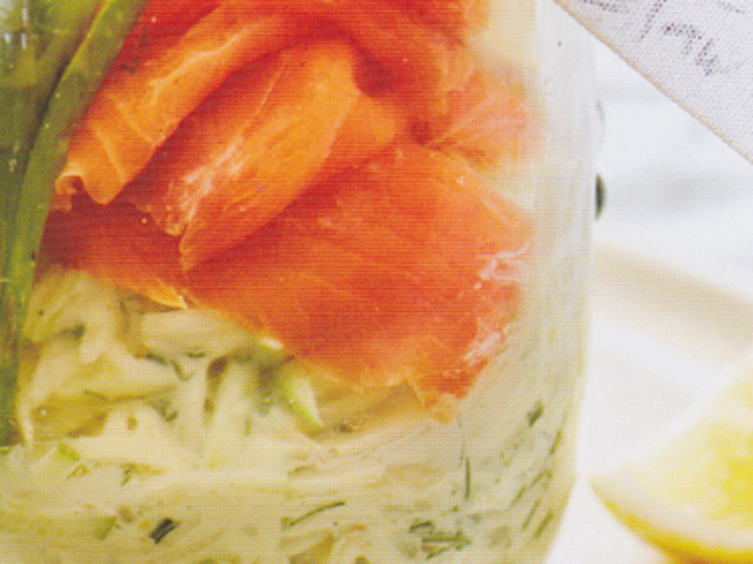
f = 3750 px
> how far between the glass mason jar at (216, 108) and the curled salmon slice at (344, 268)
2.2 cm
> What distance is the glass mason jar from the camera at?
39.2 cm
